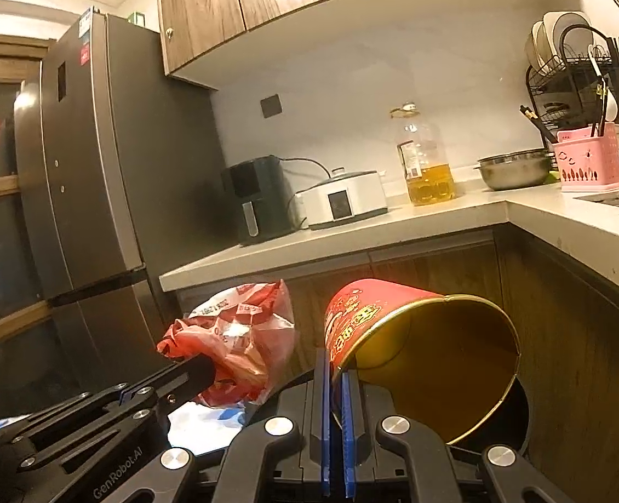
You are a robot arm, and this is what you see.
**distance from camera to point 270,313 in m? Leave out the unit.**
0.184

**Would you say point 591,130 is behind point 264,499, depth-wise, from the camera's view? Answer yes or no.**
yes

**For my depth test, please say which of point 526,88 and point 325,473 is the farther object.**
point 526,88

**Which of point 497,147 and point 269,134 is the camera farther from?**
point 269,134

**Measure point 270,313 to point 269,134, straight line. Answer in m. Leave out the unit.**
1.311

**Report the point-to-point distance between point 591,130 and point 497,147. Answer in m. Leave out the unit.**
0.684

